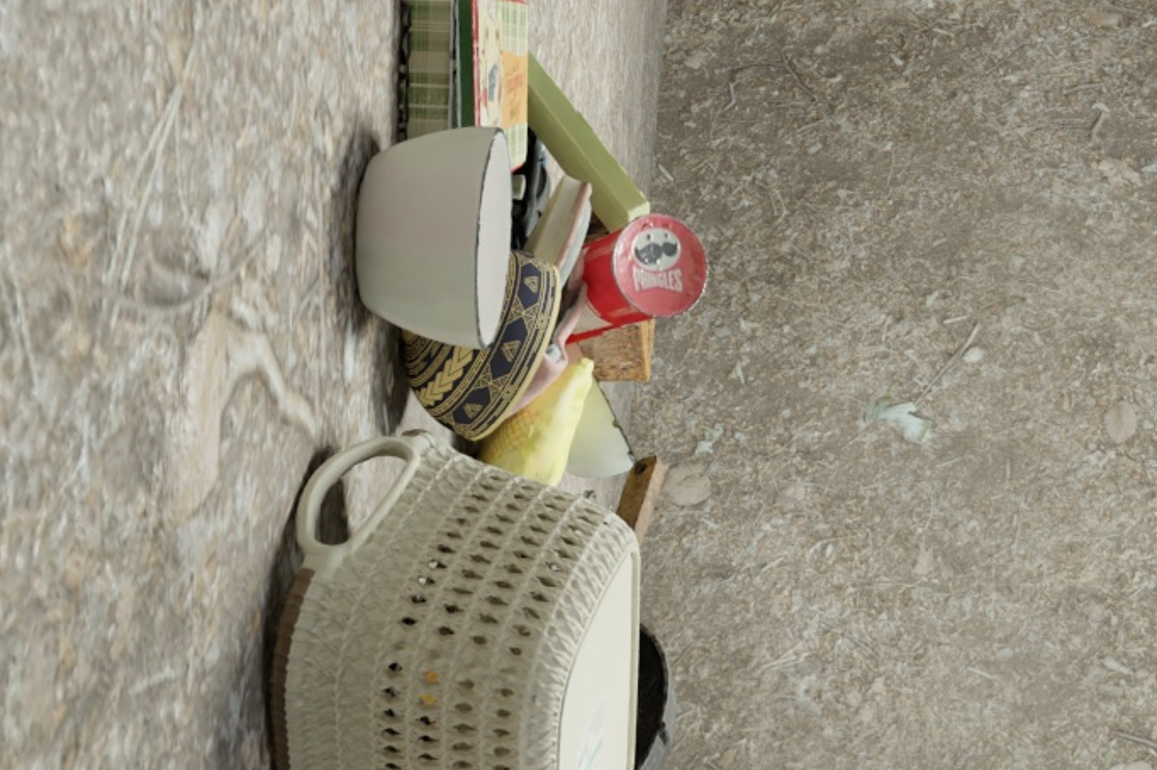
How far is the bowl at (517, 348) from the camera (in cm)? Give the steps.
Edges: (409, 390), (561, 278)
Physical span ≈ 10.8 cm
Span in the image = √((561 - 409)² + (390 - 278)²) = 189 px
Focal length ≈ 1560 px
Depth = focal length · physical span / span in the image = 1560 · 10.8 / 189 = 89.1 cm
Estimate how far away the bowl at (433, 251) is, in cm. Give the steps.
Edges: (447, 129), (447, 344)
Physical span ≈ 11.2 cm
Span in the image = 344 - 129 = 215 px
Depth = focal length · physical span / span in the image = 1560 · 11.2 / 215 = 81.3 cm
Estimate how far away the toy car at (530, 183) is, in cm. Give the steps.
Edges: (528, 130), (524, 248)
Physical span ≈ 9.8 cm
Span in the image = √((528 - 524)² + (248 - 130)²) = 118 px
Depth = focal length · physical span / span in the image = 1560 · 9.8 / 118 = 129.6 cm
